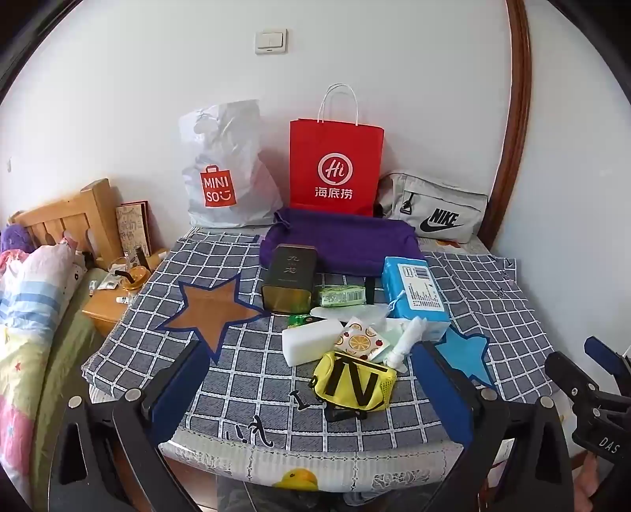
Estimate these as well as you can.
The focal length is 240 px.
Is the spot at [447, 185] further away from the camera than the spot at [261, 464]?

yep

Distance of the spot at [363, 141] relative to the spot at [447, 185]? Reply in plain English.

Going straight from the spot at [447, 185] to the spot at [363, 141] covers 10.7 inches.

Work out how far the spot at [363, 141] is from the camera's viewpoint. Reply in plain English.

From the viewpoint of this photo, the spot at [363, 141] is 20.1 inches away.

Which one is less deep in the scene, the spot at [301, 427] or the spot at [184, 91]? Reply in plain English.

Depth-wise, of the spot at [301, 427] and the spot at [184, 91], the nearer is the spot at [301, 427].

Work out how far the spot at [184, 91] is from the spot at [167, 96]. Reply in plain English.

Straight-line distance, the spot at [184, 91] to the spot at [167, 96]: 2.7 inches.

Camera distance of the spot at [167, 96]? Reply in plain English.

The camera sees the spot at [167, 96] at a depth of 19.8 inches.

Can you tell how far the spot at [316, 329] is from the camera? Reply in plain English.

The spot at [316, 329] lies at roughly 12.2 inches from the camera.

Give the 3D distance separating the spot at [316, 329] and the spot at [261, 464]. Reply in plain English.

The segment joining the spot at [316, 329] and the spot at [261, 464] has a length of 7.5 inches.

